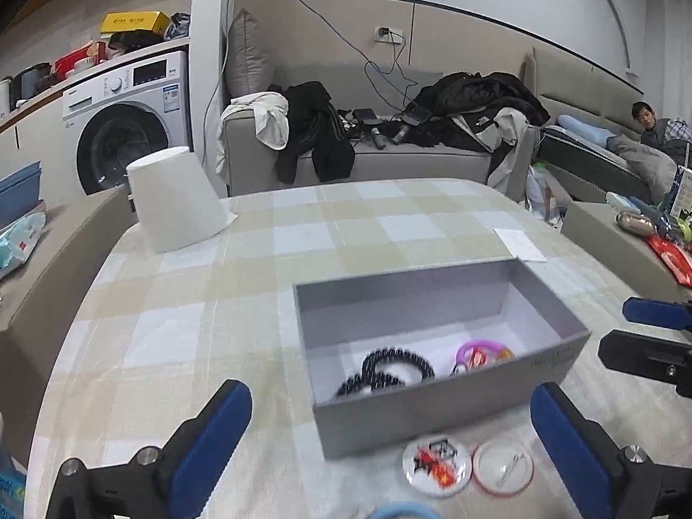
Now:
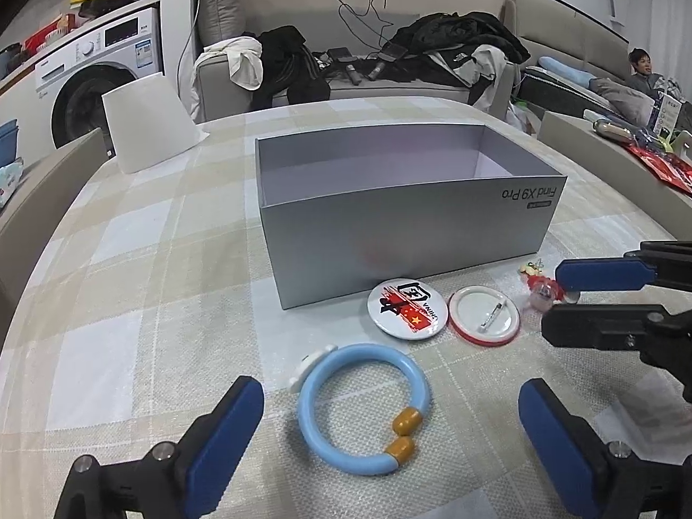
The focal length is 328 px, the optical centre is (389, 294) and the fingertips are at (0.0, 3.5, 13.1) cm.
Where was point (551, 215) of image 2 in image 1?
[573, 360]
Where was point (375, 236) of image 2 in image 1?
[412, 407]
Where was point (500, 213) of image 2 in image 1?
[526, 373]
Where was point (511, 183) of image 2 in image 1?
[540, 354]
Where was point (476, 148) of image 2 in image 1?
[506, 280]
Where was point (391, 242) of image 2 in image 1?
[426, 409]
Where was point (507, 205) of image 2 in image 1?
[533, 368]
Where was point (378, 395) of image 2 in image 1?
out of view
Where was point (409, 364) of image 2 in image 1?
[437, 518]
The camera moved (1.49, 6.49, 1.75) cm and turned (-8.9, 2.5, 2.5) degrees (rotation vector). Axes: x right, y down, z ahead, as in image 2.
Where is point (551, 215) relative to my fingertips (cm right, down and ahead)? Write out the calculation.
Same point in image 1: (573, 360)
Lens distortion: too large to triangulate
Depth by eye ≈ 19.8 cm
Right of the camera ≈ 11.0 cm
Down from the camera ≈ -5.3 cm
Offset = (right, down, depth) - fingertips = (11.0, -5.3, 19.8) - (0.0, 3.5, 13.1) = (11.0, -8.8, 6.7) cm
Between the fingers? no
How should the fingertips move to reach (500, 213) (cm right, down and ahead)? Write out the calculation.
Same point in image 1: (526, 373)
Lens distortion: too large to triangulate
Depth by eye ≈ 17.9 cm
Right of the camera ≈ 6.5 cm
Down from the camera ≈ -4.7 cm
Offset = (right, down, depth) - fingertips = (6.5, -4.7, 17.9) - (0.0, 3.5, 13.1) = (6.5, -8.2, 4.8) cm
Between the fingers? no
